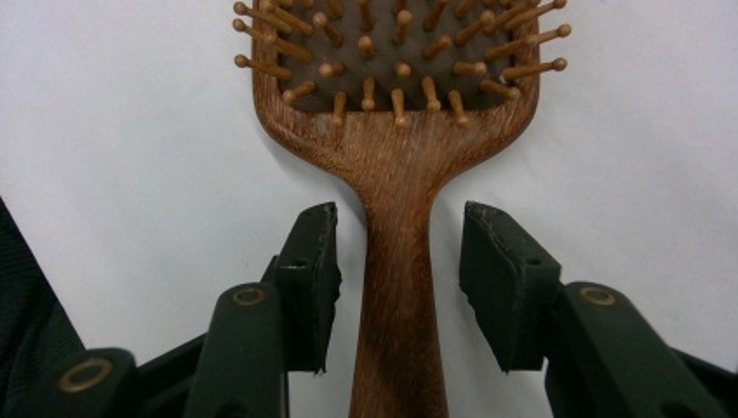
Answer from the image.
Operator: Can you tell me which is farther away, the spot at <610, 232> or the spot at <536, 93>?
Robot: The spot at <610, 232>
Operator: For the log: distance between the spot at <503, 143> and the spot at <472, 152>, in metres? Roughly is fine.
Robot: 0.01 meters
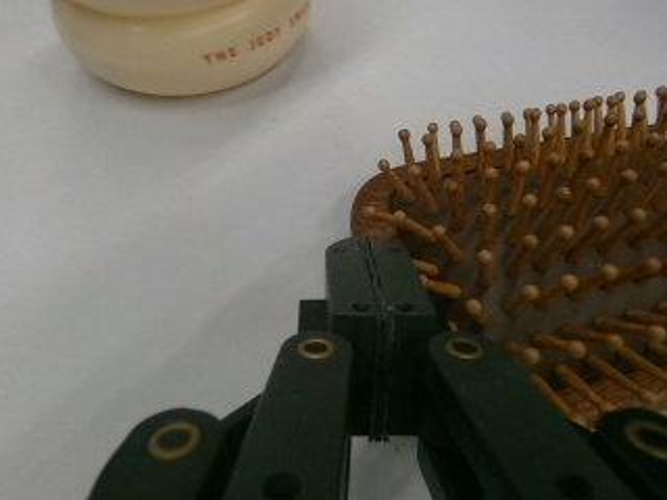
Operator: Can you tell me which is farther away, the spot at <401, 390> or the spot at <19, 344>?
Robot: The spot at <19, 344>
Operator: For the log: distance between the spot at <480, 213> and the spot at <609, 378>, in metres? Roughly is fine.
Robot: 0.05 meters
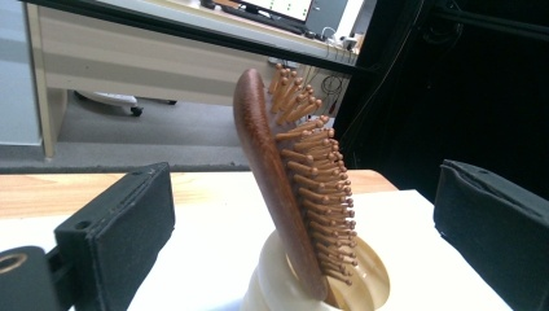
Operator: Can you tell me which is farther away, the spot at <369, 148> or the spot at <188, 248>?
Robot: The spot at <369, 148>
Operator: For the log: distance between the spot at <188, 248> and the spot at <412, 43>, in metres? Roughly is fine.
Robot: 1.33 meters
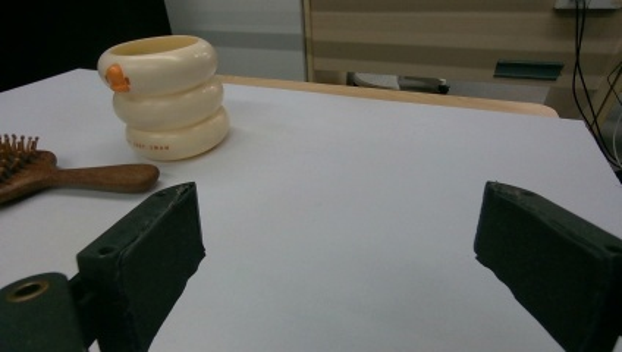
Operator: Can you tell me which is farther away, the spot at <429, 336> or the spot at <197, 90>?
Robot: The spot at <197, 90>
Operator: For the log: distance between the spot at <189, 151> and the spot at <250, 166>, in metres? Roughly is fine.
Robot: 0.06 meters
